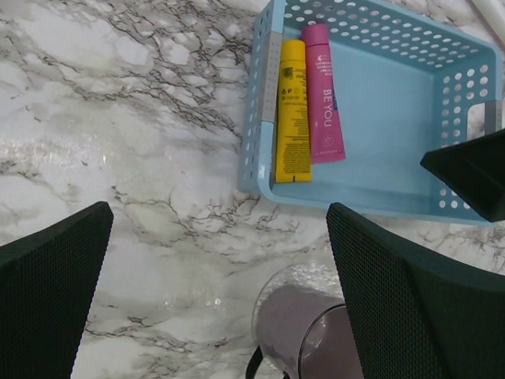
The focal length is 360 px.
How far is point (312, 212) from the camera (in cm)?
40.5
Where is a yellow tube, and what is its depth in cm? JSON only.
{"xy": [293, 166], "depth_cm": 38.4}
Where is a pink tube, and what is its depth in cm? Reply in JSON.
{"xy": [327, 143], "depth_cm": 40.3}
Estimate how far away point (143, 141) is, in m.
0.34
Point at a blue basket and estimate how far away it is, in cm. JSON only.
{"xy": [410, 74], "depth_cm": 47.1}
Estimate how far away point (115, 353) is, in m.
0.32
